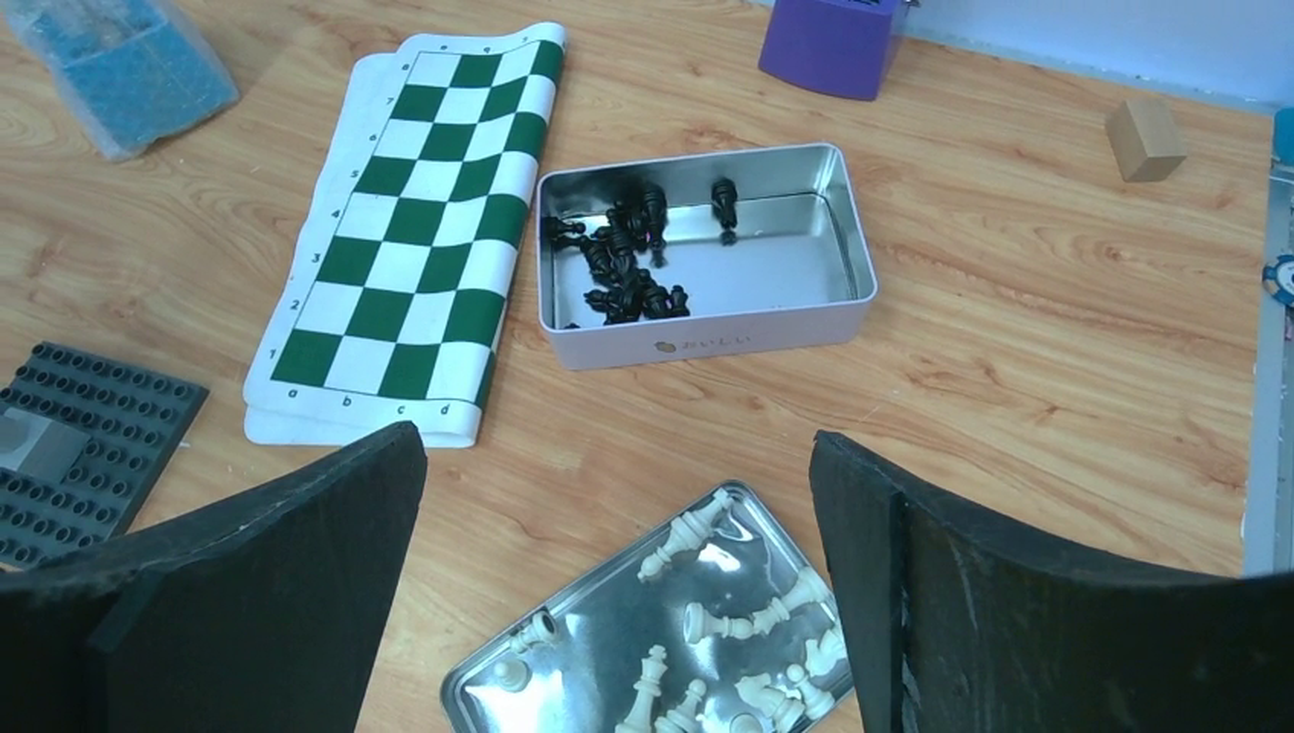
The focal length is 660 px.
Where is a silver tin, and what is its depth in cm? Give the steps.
Location: (778, 289)
Endpoints: (693, 156), (714, 355)
Apparent size = sqrt((714 - 693)^2 + (355 - 156)^2) = 200 px
Real size: about 13.0 cm
Distance from the camera = focal length * real size / apparent size = 660 * 13.0 / 200 = 42.9 cm
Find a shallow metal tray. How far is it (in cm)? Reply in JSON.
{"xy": [612, 614], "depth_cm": 34.2}
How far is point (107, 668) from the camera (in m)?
0.060
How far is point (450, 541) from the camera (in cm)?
36.8
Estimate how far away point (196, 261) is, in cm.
46.4
